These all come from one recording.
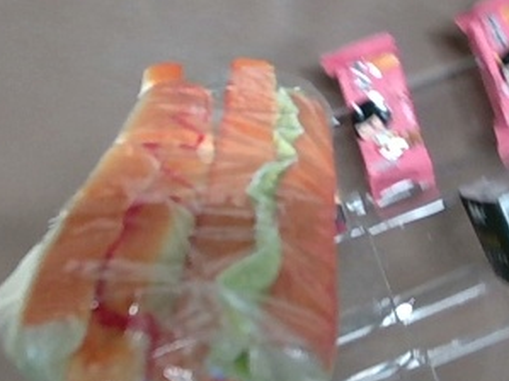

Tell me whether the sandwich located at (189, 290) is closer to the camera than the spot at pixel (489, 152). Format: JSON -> {"answer": true}
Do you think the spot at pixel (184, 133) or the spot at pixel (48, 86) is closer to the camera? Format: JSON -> {"answer": "spot at pixel (184, 133)"}
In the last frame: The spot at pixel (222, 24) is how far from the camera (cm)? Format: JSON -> {"answer_cm": 54.8}
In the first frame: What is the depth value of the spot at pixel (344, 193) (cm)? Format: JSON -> {"answer_cm": 55.9}
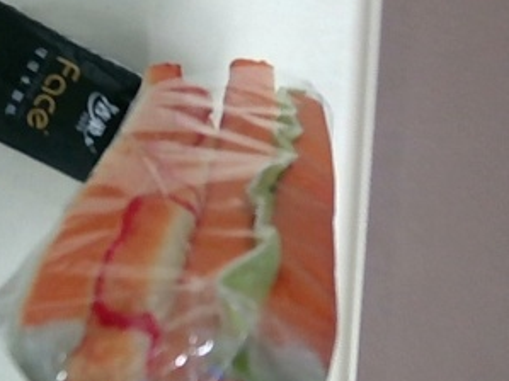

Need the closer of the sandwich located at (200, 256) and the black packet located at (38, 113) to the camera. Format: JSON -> {"answer": "sandwich"}
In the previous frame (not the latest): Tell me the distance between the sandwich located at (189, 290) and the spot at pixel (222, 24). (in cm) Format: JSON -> {"answer_cm": 47.8}
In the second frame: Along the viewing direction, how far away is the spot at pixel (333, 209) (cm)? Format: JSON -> {"answer_cm": 14.3}
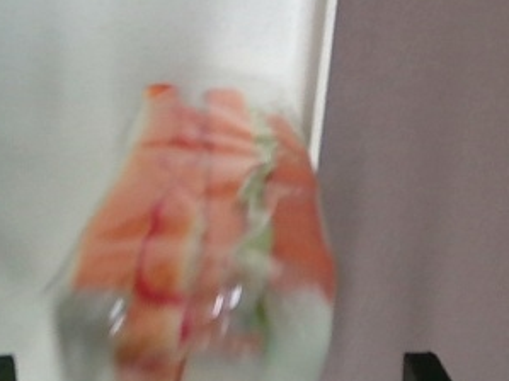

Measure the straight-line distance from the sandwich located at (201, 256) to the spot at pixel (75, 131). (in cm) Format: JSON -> {"answer_cm": 7.1}
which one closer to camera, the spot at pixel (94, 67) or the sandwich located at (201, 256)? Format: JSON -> {"answer": "sandwich located at (201, 256)"}
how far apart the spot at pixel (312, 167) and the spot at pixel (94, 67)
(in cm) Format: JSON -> {"answer_cm": 7.6}
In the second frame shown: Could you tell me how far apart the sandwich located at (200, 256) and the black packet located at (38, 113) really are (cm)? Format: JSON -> {"answer_cm": 18.3}
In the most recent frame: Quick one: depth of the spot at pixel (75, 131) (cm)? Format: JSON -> {"answer_cm": 20.8}
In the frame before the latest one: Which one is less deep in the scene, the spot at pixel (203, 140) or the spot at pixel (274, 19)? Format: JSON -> {"answer": "spot at pixel (203, 140)"}
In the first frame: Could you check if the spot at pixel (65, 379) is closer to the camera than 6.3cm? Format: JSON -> {"answer": false}
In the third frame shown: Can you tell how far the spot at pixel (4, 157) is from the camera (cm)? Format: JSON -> {"answer_cm": 20.5}
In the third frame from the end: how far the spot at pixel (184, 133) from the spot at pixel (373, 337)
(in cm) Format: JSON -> {"answer_cm": 47.5}
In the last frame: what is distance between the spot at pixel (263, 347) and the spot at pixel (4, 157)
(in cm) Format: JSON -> {"answer_cm": 10.3}
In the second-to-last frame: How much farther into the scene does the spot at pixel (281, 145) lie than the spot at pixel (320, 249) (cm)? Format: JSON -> {"answer_cm": 2.2}
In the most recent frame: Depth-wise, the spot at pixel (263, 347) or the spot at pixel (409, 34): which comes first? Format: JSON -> {"answer": "spot at pixel (263, 347)"}
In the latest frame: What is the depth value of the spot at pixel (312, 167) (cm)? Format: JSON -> {"answer_cm": 20.6}
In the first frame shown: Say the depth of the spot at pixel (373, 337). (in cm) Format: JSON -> {"answer_cm": 57.2}
